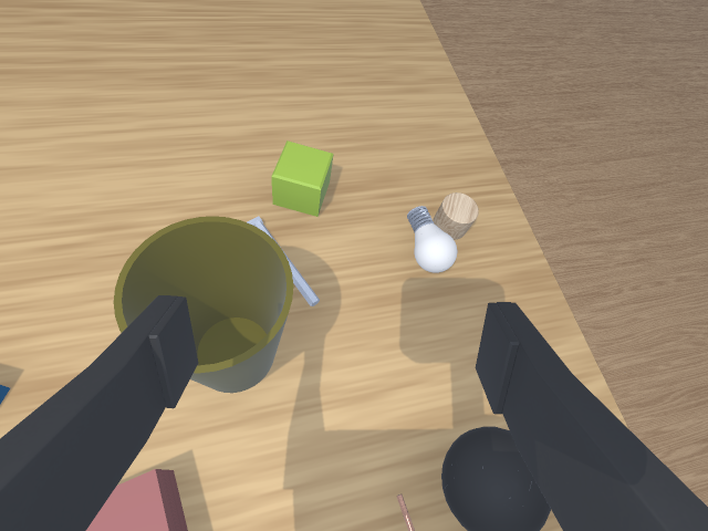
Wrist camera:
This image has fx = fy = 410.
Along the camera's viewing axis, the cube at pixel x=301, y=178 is 0.288 m out.
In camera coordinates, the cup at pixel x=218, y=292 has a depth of 0.238 m.
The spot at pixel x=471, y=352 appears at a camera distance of 0.285 m.
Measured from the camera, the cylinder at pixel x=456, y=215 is 0.307 m away.
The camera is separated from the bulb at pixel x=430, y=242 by 0.288 m.
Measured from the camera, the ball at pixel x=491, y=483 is 0.197 m away.
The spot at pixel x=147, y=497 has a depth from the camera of 0.190 m.
